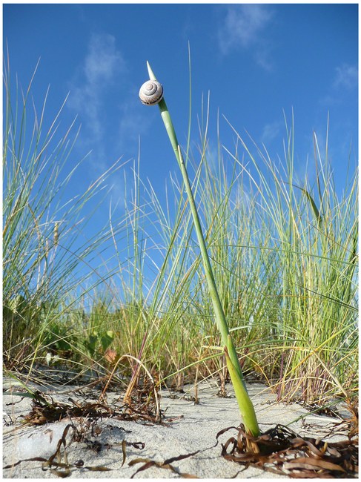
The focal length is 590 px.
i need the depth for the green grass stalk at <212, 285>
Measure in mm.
About 473 millimetres from the camera.
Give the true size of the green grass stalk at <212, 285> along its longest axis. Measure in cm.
30.0 centimetres.
